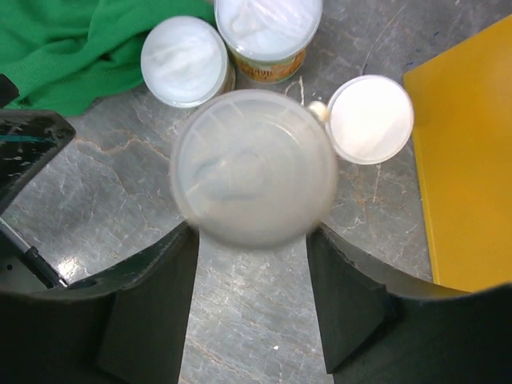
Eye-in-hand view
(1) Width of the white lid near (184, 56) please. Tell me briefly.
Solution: Around 6.8 cm, I'd say.
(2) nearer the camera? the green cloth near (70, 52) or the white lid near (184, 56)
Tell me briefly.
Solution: The white lid is closer.
